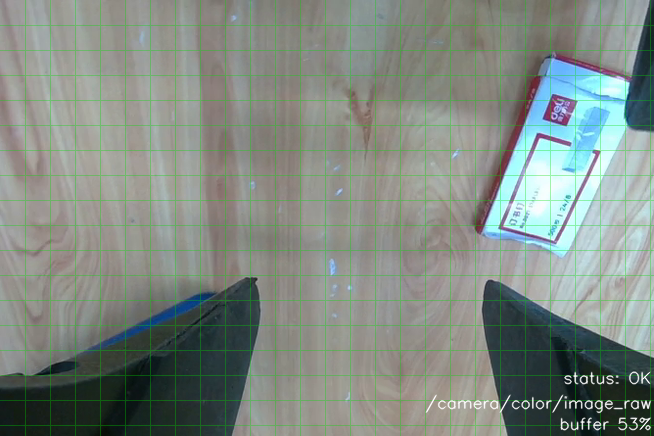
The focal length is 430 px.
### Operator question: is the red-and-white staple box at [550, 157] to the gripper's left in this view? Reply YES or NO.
NO

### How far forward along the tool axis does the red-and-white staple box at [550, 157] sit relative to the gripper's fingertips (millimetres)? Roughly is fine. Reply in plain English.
52 millimeters from the fingertips.

